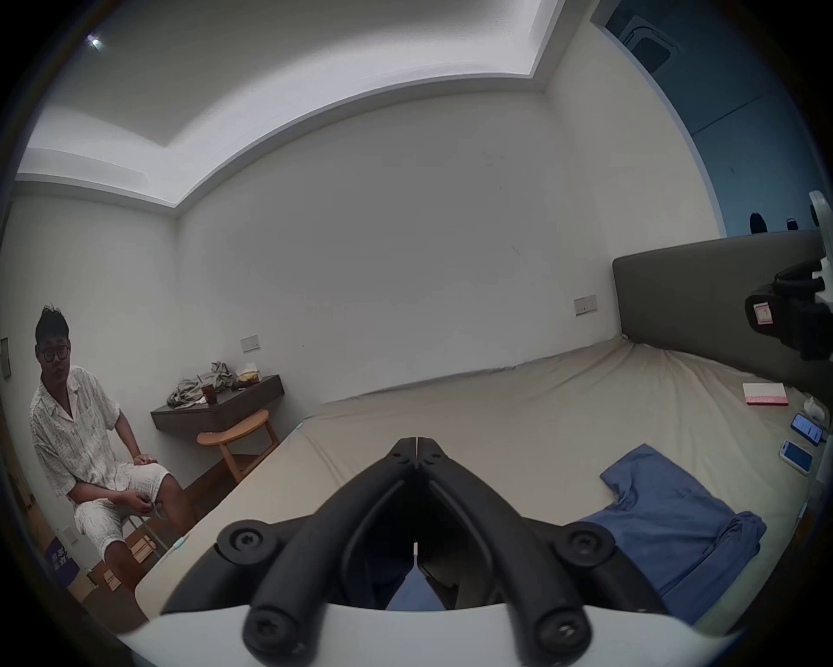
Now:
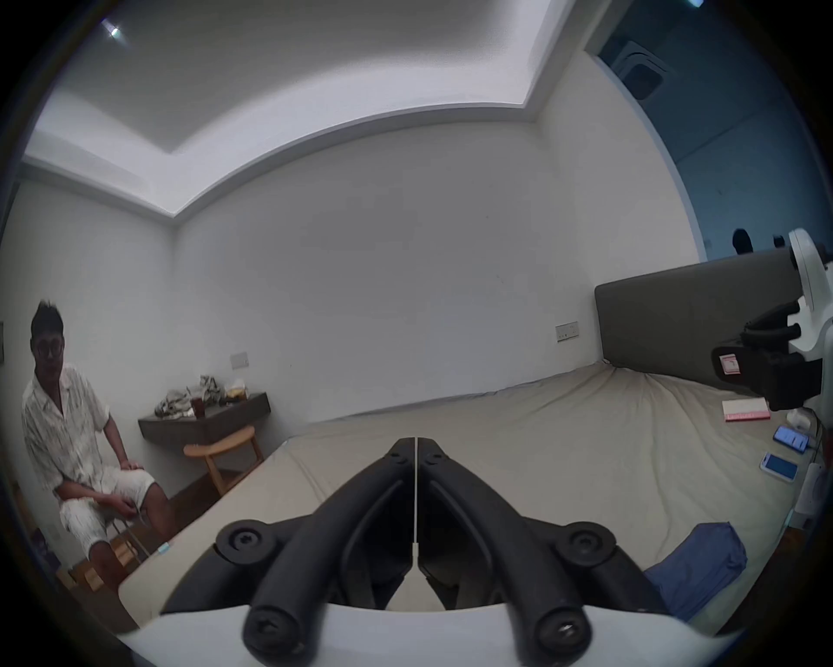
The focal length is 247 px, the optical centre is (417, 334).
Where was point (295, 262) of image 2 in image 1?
[303, 240]
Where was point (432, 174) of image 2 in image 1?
[441, 145]
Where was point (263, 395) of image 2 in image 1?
[276, 377]
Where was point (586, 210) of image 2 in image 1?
[602, 181]
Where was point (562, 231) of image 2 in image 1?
[578, 202]
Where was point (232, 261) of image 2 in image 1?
[238, 245]
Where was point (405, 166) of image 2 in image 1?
[412, 137]
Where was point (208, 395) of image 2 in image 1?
[220, 381]
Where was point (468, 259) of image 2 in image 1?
[482, 230]
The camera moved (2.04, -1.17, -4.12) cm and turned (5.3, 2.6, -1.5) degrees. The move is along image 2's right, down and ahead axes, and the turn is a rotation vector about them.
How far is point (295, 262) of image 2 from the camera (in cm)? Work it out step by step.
In image 1: (303, 240)
Lens distortion: too large to triangulate
Depth ≈ 142.3 cm
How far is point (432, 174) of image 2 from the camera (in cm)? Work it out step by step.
In image 1: (441, 145)
Lens distortion: too large to triangulate
Depth ≈ 138.0 cm
